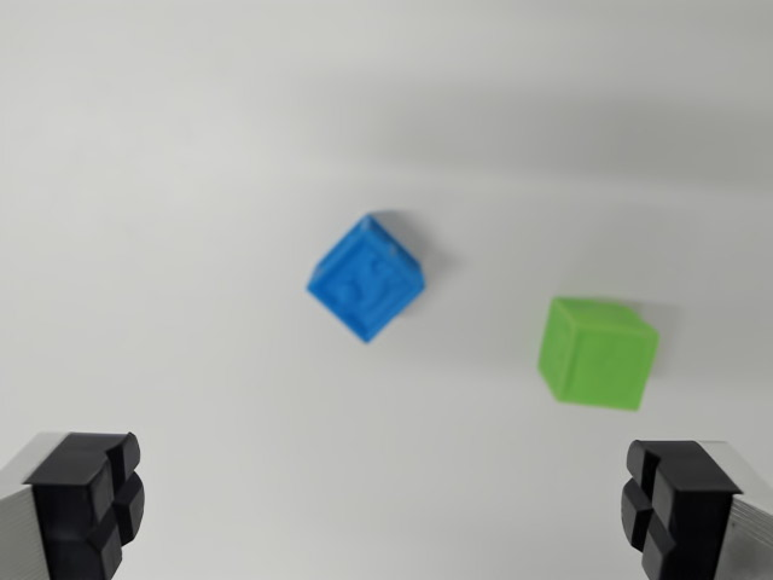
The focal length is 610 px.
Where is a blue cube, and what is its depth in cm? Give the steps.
Location: (368, 277)
Endpoints: (333, 313), (401, 245)
Size in pixels = √((401 - 333)² + (313 - 245)²) = 96 px
Actual size ≈ 6.3 cm
Distance = focal length × actual size / size in pixels = 610 × 6.3 / 96 = 40.0 cm
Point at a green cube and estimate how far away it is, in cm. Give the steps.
Location: (597, 355)
Endpoints: (543, 344), (651, 362)
Size in pixels = √((651 - 543)² + (362 - 344)²) = 109 px
Actual size ≈ 7.1 cm
Distance = focal length × actual size / size in pixels = 610 × 7.1 / 109 = 39.7 cm
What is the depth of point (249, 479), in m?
0.472
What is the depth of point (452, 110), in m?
0.399
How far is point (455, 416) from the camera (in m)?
0.459
